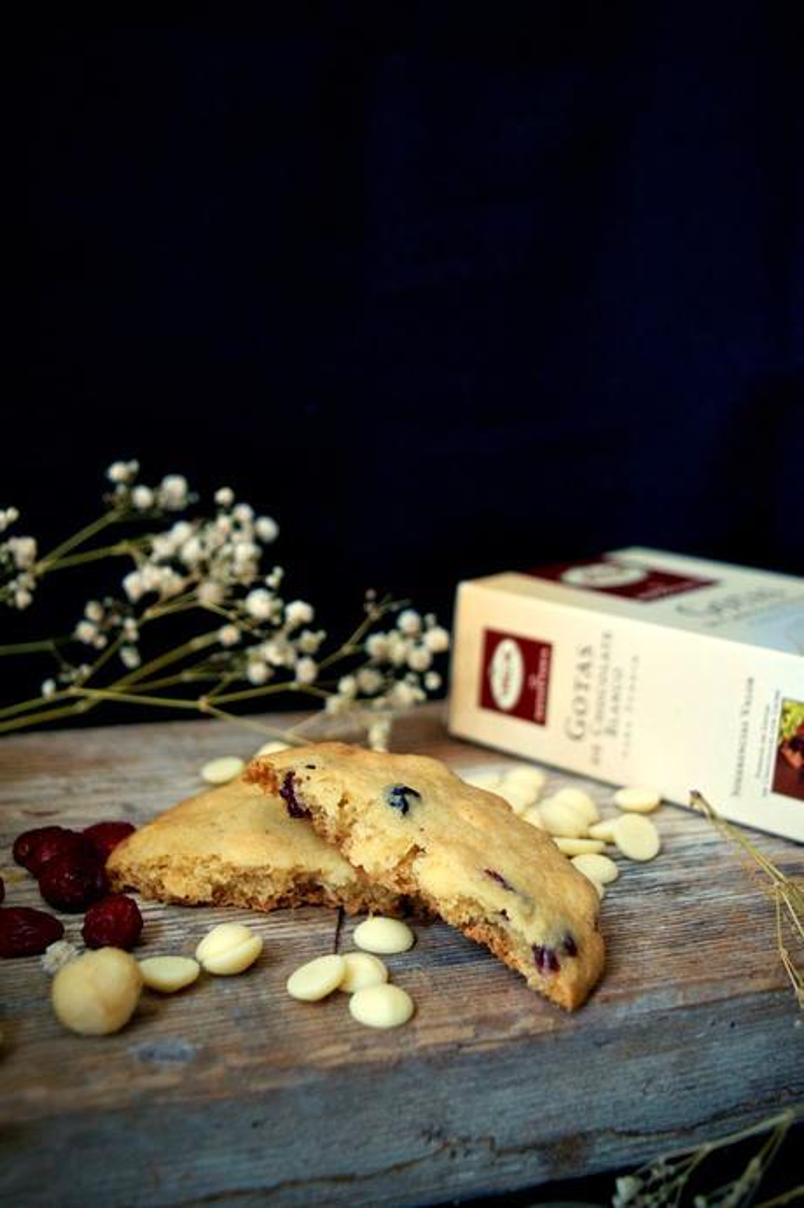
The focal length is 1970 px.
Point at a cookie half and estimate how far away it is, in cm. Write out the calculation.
Position in the image: (451, 855)
Edge pixels: (287, 750), (602, 957)
Apparent size = √((602 − 287)² + (957 − 750)²) = 377 px
Physical size ≈ 8.0 cm
Depth = focal length × physical size / apparent size = 1970 × 8.0 / 377 = 41.8 cm
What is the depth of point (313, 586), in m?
0.577
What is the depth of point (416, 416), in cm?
57.1
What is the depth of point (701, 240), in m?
0.584
